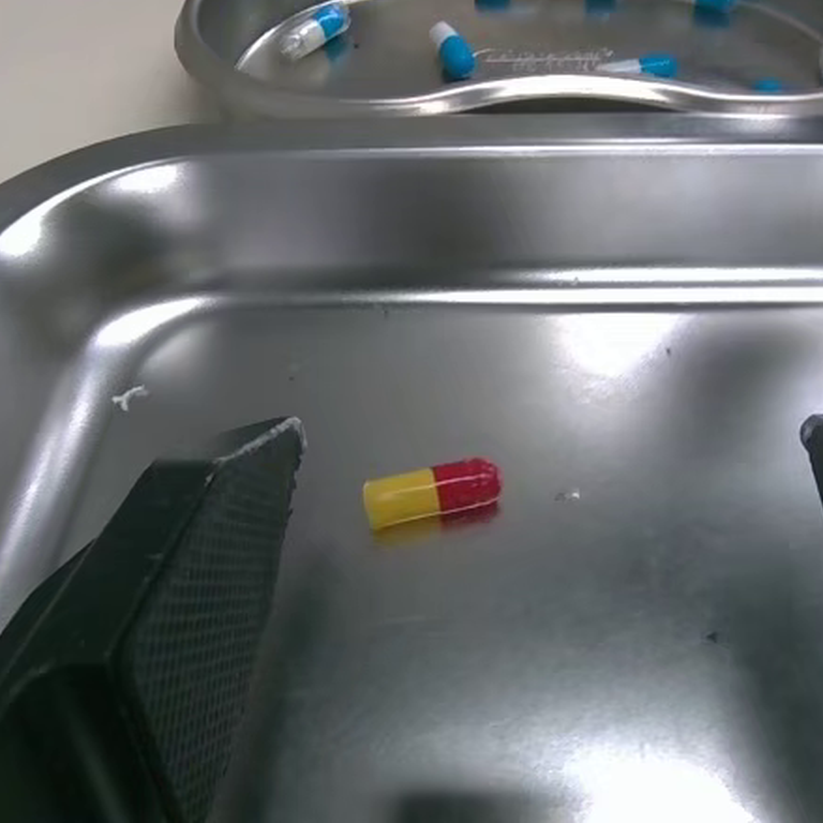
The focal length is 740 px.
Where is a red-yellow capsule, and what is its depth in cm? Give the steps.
Position in the image: (445, 490)
Endpoints: (367, 509), (500, 478)
Apparent size = √((500 − 367)² + (509 − 478)²) = 137 px
Physical size ≈ 2.1 cm
Distance from the camera = focal length × physical size ÷ apparent size = 740 × 2.1 ÷ 137 = 11.3 cm
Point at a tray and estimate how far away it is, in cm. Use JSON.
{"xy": [612, 306], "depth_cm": 14.3}
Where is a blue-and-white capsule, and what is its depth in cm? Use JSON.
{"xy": [329, 21], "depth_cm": 20.3}
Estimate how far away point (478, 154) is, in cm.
13.8
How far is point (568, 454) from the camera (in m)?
0.12
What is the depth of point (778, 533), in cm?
11.2
